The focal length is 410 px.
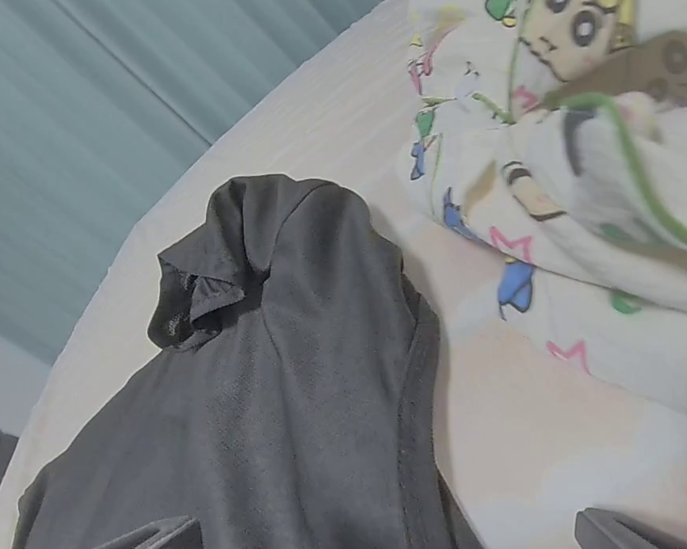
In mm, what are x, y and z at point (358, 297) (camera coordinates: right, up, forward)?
(6, -10, 172)

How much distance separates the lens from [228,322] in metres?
0.264

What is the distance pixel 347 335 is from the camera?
164 millimetres

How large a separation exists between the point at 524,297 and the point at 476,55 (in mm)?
147

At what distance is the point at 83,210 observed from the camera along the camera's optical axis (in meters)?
1.593

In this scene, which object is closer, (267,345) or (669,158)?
(669,158)

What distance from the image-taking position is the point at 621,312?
0.086 m

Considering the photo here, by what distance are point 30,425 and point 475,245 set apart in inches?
35.02

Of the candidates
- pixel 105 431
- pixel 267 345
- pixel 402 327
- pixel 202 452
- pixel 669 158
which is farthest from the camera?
pixel 105 431

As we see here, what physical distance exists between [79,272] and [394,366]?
2.066 meters

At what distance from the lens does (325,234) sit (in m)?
0.217

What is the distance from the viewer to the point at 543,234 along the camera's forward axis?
10.2 centimetres

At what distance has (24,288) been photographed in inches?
70.04

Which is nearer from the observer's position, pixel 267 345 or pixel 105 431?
pixel 267 345

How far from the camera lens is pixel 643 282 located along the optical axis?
2.95 inches

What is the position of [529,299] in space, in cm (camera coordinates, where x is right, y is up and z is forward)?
(5.6, -0.7, 11.6)

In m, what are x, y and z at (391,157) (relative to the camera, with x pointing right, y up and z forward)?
(0.032, 0.080, 0.275)

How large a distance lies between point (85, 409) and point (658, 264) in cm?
52.0

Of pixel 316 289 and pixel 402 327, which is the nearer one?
pixel 402 327

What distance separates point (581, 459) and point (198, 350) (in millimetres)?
242

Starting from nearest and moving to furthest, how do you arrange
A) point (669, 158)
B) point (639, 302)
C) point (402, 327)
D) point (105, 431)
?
point (669, 158) → point (639, 302) → point (402, 327) → point (105, 431)

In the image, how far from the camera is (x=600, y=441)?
0.289 feet

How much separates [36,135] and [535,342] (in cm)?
187.5
